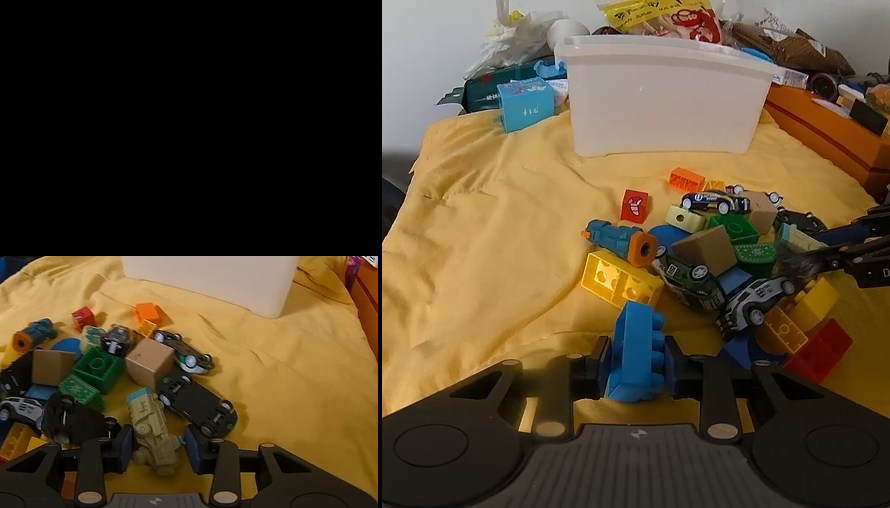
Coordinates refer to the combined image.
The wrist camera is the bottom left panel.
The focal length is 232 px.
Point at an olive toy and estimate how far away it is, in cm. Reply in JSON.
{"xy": [153, 434], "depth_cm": 12.9}
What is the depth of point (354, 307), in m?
0.255
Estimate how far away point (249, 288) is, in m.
0.238
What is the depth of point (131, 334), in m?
0.202
